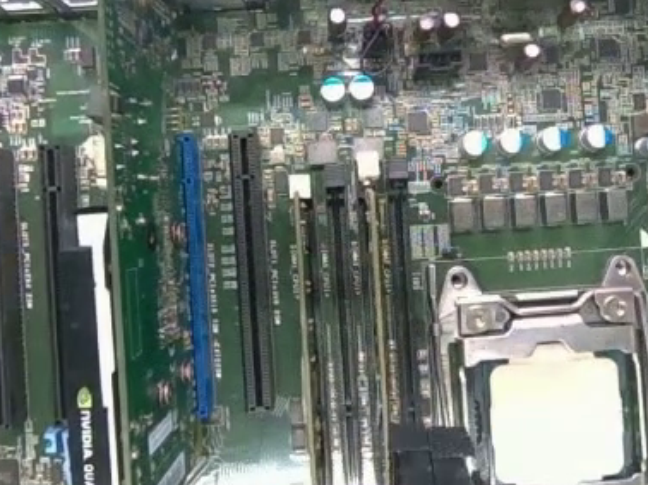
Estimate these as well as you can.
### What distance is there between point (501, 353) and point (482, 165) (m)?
About 0.062 m.

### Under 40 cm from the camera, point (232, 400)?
Yes.

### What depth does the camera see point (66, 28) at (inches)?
I'd estimate 9.0 in.

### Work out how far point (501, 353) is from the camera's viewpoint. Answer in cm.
Roughly 22.0 cm from the viewpoint.

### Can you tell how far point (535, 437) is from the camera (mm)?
I'd say 220 mm.

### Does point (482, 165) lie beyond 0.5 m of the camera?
No.

